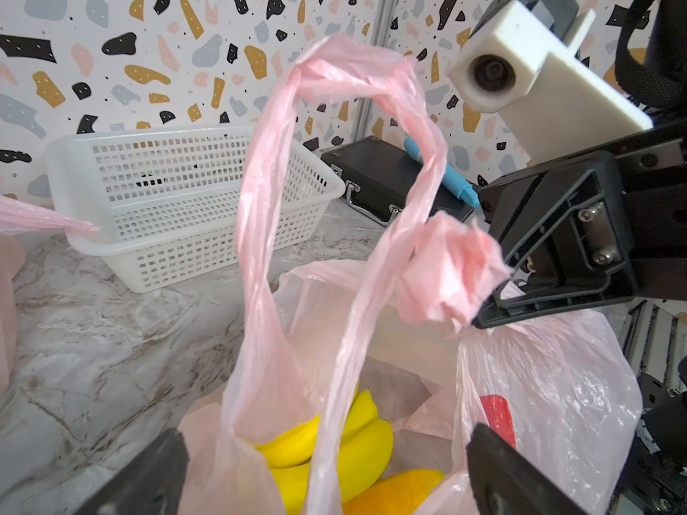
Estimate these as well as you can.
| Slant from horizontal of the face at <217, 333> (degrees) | 0 |
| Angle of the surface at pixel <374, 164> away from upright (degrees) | 90 |
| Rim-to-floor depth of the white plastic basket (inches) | 3.9 |
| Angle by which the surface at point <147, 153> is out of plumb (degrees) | 15 |
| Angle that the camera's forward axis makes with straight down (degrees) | 51 |
